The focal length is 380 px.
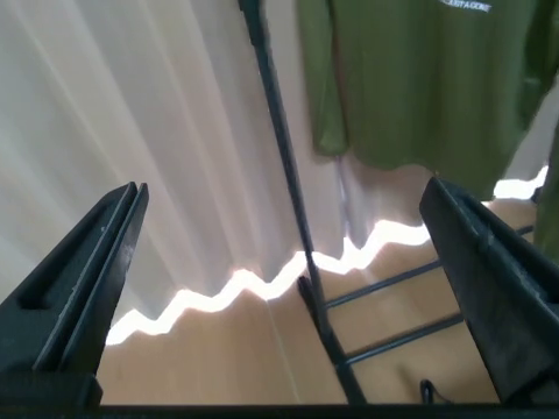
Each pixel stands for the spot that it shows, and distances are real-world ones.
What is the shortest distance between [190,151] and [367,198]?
18.82 inches

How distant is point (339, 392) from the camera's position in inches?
35.70

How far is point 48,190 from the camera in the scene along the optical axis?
78.3 cm

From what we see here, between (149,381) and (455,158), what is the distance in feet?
3.060

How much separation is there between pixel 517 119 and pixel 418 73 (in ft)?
0.520

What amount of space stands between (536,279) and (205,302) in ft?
3.657

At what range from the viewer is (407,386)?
2.908ft

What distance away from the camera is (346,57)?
65.5cm

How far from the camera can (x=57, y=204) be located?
81.2 centimetres

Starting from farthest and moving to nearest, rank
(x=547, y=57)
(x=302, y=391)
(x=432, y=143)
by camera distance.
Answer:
(x=302, y=391) → (x=432, y=143) → (x=547, y=57)

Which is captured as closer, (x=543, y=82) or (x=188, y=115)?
(x=543, y=82)

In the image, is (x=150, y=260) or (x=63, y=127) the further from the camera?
(x=150, y=260)

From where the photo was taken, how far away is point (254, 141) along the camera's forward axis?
2.829 ft

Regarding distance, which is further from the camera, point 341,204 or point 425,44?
point 341,204

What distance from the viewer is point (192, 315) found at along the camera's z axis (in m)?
1.127

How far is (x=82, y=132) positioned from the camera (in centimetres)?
74.5

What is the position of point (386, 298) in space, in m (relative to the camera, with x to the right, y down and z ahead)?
(0.280, 0.239, 1.043)

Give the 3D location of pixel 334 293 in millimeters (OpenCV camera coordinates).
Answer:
(150, 238, 1088)

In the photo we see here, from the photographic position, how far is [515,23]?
48.0 centimetres

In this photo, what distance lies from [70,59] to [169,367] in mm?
808

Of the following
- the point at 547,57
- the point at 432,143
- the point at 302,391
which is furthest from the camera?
the point at 302,391

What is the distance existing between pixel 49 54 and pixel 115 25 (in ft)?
0.423

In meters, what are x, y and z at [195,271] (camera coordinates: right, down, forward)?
(-0.245, 0.178, 1.077)
